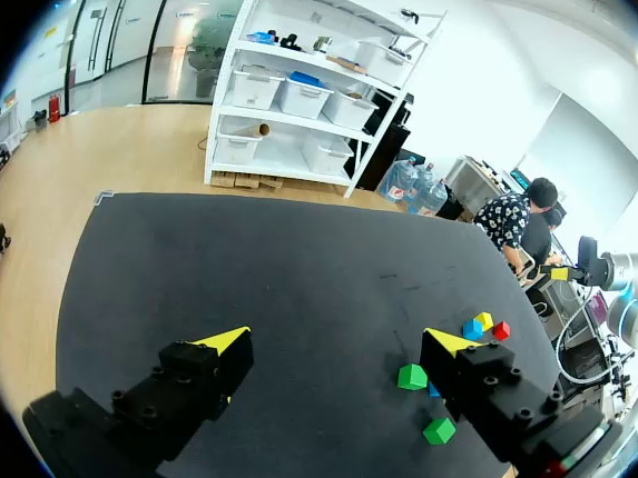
(1) Let me know the depth of point (314, 226). Answer in a sentence.
Solution: It's roughly 42.7 centimetres from the lens.
(2) From the viewpoint of this shot, is point (398, 292) under 69 centimetres away? Return a boolean.
Solution: True
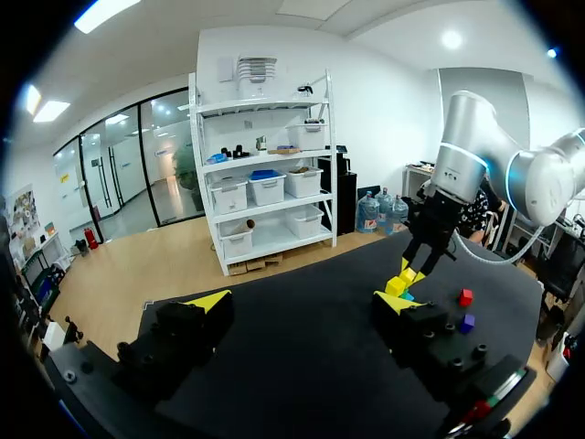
(3) Let me know the depth of point (228, 198). Answer in a sentence.
Solution: It's roughly 140.0 centimetres from the lens.
(4) From the viewpoint of this shot, is point (363, 117) under 400 centimetres away? Return a boolean.
Solution: True
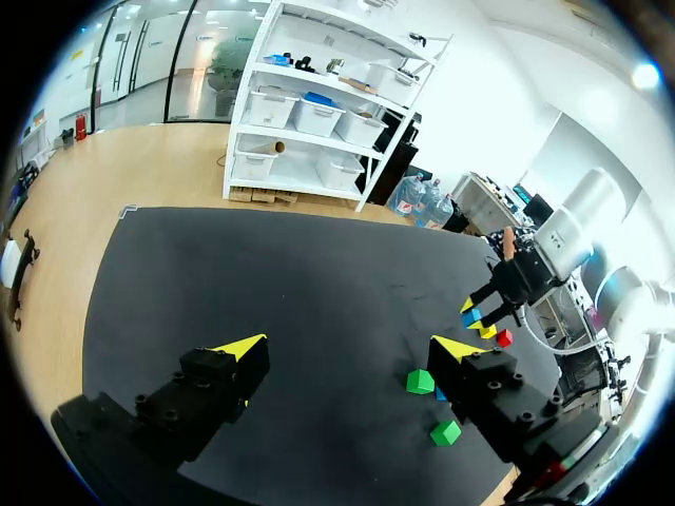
(5) Let me know the depth of point (354, 345). Answer in a sentence.
Solution: It's roughly 29.9 centimetres from the lens.
(6) From the viewpoint of this shot, is point (355, 367) under 50 centimetres away? Return a boolean.
Solution: True
